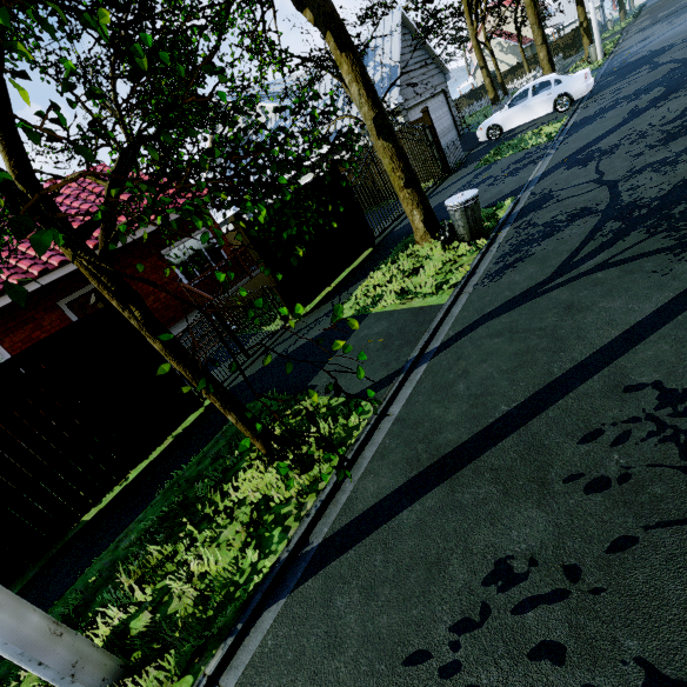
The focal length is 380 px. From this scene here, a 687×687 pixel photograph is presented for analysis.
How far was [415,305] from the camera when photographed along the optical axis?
260 inches

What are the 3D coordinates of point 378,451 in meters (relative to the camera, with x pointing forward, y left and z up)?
(3.99, -0.38, -1.15)

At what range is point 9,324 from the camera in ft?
31.6

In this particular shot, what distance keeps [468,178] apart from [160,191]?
40.7ft

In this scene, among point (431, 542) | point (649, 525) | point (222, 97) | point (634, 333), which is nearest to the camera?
point (222, 97)

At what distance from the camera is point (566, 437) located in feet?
9.73

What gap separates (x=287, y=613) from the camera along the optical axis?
9.58 ft

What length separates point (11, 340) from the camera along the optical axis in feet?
31.5

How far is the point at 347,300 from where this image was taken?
8.46 metres

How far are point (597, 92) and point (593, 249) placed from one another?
50.3 feet

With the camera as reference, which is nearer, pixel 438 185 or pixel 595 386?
pixel 595 386

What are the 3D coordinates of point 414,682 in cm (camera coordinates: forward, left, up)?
(212, -42, -197)

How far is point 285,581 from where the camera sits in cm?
318

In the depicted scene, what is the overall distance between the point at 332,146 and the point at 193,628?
13.8 feet

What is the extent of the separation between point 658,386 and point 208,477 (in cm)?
503

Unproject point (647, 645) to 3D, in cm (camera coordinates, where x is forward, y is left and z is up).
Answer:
(178, -150, -148)

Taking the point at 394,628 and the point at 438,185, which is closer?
the point at 394,628

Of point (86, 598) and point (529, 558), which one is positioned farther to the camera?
point (86, 598)

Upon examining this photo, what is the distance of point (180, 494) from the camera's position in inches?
198

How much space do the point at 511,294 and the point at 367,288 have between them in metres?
3.70

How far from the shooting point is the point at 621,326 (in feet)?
12.1

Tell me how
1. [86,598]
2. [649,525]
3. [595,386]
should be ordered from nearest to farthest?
[649,525] < [595,386] < [86,598]

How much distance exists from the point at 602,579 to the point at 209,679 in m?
2.81
